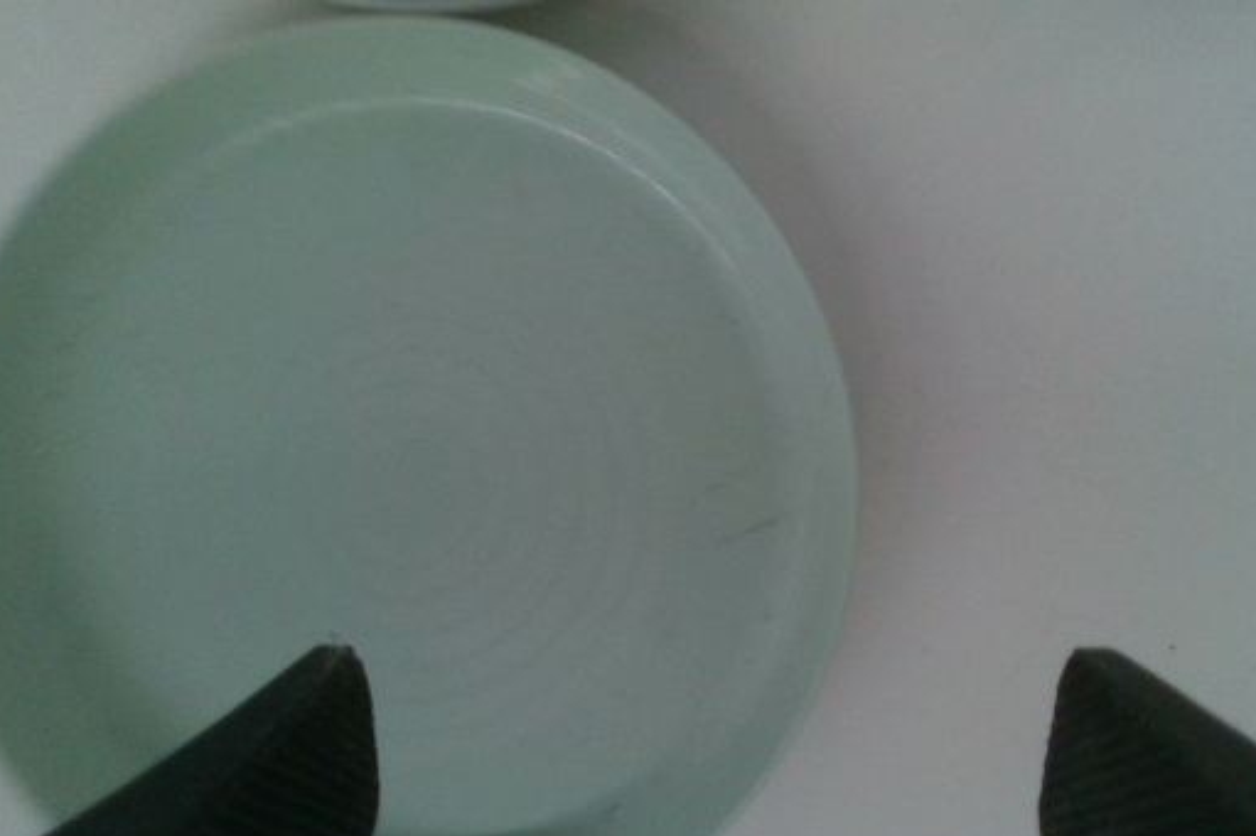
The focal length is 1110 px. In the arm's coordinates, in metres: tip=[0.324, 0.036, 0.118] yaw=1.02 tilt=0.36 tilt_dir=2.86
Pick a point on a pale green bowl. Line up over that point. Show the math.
Pale green bowl: pixel (392, 443)
Spot straight below the gripper: (735, 590)
Error right in the picture ≈ -0.073 m
Error up in the picture ≈ 0.029 m
Picture right, in the arm's axes = (cos(yaw), sin(yaw)) = (cos(1.02), sin(1.02)) = (0.523, 0.852)
Picture up, in the arm's axes = (-sin(yaw), cos(yaw)) = (-0.852, 0.523)
Move = error right × picture right + error up × picture up = -0.073 × (0.523, 0.852) + 0.029 × (-0.852, 0.523) = (-0.063, -0.047) m
Goal = tip + move = (0.324, 0.036) + (-0.063, -0.047) = (0.261, -0.011) m
Distance to move = √((-0.063)² + (-0.047)²) = 0.079 m
Lined up to begin with (within 0.02 m)? 0.079 ≥ 0.02, so no
